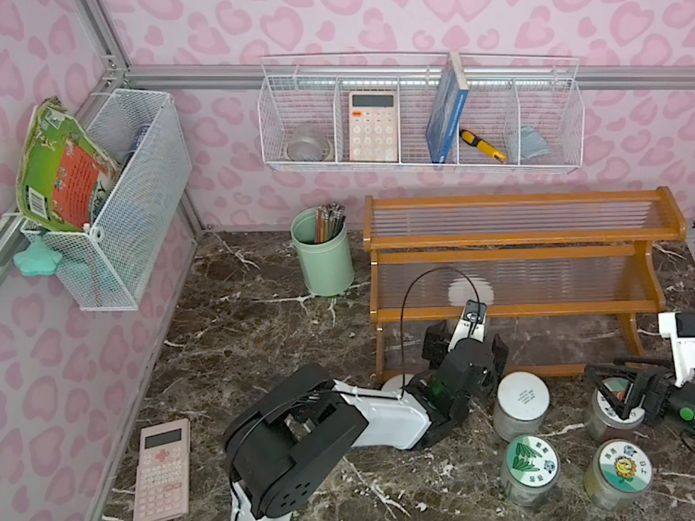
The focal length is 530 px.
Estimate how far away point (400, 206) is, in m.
0.873
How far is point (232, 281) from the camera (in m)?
1.142
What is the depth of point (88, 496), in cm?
88.3
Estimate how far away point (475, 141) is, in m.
0.974
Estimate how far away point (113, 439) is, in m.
0.961
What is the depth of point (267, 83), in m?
0.941
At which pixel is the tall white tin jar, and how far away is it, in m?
(523, 399), 0.850 m
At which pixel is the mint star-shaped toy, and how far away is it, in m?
(39, 257), 0.641 m
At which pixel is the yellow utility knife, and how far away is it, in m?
(465, 135), 1.001 m
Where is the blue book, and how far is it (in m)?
(447, 116), 0.897 m
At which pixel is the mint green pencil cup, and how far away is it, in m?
(327, 266), 1.076 m
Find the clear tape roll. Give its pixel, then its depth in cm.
(304, 148), 97.9 cm
